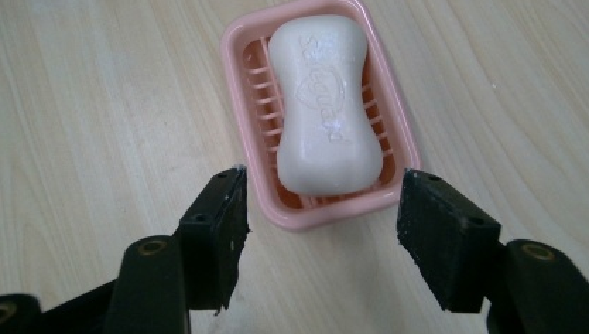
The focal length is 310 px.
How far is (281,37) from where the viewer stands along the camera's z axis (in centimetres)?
15.3

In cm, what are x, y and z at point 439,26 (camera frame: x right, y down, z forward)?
(9.3, -9.0, 19.6)

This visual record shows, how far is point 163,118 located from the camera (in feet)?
0.645

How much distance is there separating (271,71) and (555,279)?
147 mm

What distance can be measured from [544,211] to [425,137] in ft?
0.254

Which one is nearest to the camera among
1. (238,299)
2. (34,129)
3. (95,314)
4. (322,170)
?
(95,314)

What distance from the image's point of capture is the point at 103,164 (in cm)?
19.3

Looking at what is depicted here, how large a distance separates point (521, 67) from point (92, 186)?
27.7cm

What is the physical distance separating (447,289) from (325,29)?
122mm

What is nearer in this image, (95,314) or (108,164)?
(95,314)

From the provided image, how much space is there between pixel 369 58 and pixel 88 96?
18.1 centimetres

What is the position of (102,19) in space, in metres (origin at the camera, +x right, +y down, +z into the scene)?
(-0.133, -0.103, 0.211)

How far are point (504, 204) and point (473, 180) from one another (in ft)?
0.071

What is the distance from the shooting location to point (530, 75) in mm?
188

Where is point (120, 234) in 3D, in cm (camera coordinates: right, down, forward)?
(-10.6, 4.1, 18.5)

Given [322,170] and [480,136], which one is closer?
[322,170]

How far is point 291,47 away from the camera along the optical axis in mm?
148

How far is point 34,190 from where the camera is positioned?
193 mm

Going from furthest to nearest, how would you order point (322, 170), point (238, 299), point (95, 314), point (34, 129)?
point (34, 129) > point (238, 299) > point (322, 170) > point (95, 314)

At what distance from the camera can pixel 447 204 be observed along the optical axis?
0.245 ft

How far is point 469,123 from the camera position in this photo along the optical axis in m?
0.185

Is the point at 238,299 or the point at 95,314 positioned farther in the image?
the point at 238,299

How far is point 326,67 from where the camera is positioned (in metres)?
0.142
